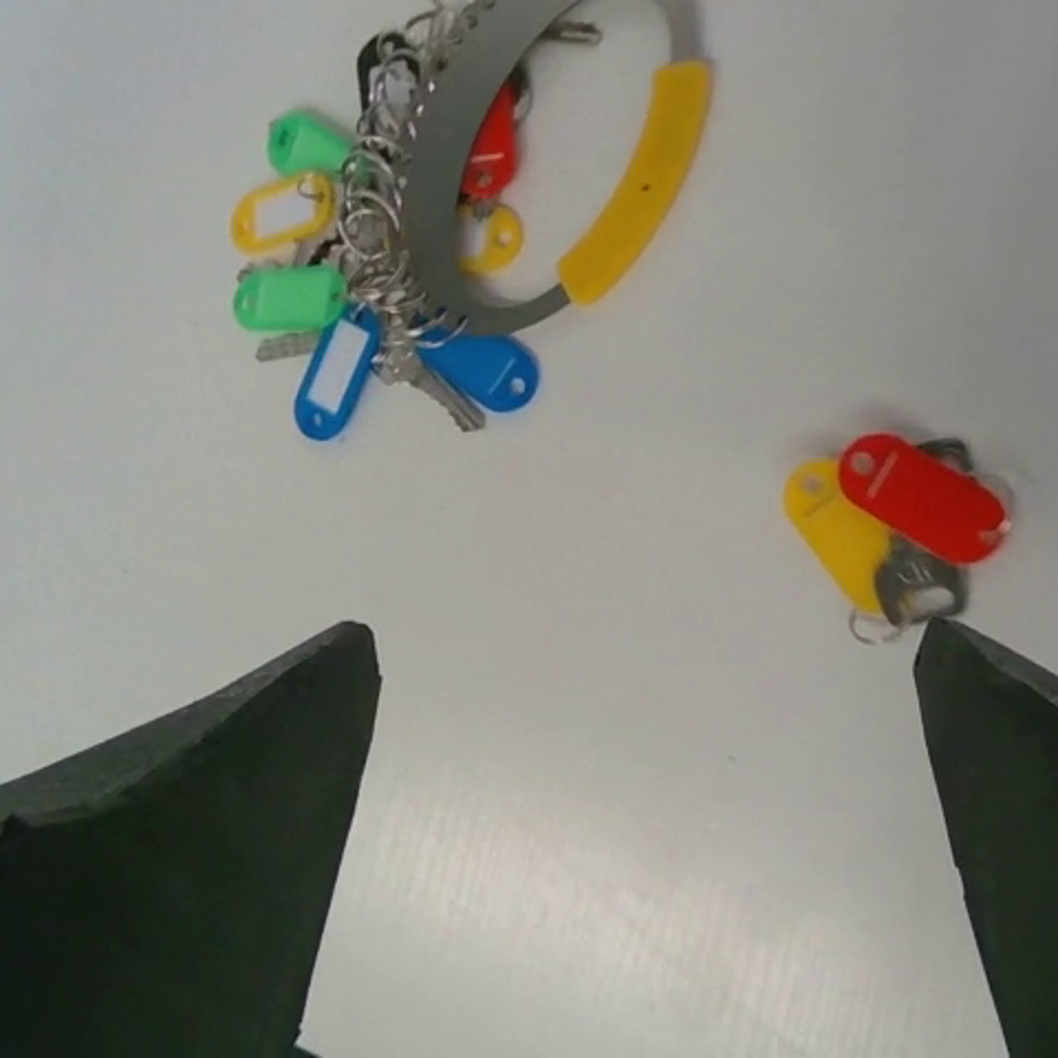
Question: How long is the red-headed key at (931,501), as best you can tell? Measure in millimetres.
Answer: Best guess, 48 mm.

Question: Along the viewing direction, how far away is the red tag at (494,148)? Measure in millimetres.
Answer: The camera is 305 mm from the red tag at (494,148).

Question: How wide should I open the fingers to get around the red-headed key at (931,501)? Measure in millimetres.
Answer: Around 22 mm, I'd say.

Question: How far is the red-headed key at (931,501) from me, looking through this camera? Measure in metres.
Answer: I'd estimate 0.256 m.

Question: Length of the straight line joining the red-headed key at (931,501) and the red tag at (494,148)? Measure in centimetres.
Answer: Roughly 17.8 cm.

